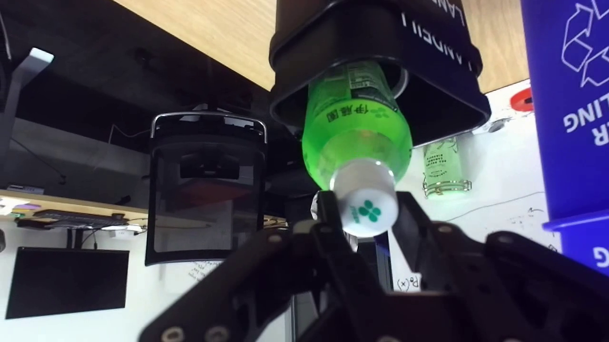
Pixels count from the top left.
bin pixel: x=376, y=35
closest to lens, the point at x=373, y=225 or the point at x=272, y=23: The point at x=373, y=225.
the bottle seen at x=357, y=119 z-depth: 184 millimeters.
